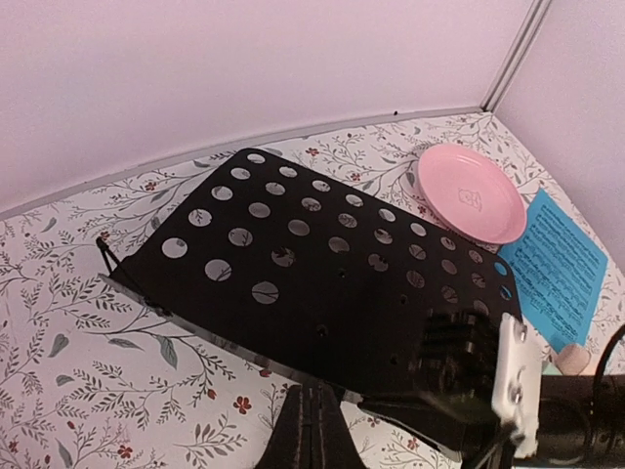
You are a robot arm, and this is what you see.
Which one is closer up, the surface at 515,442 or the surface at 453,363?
the surface at 453,363
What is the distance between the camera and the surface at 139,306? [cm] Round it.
approximately 32 centimetres
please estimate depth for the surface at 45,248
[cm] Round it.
approximately 33 centimetres
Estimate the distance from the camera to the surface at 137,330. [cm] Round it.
approximately 30 centimetres
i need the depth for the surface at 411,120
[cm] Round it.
approximately 58 centimetres
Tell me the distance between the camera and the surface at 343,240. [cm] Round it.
approximately 32 centimetres
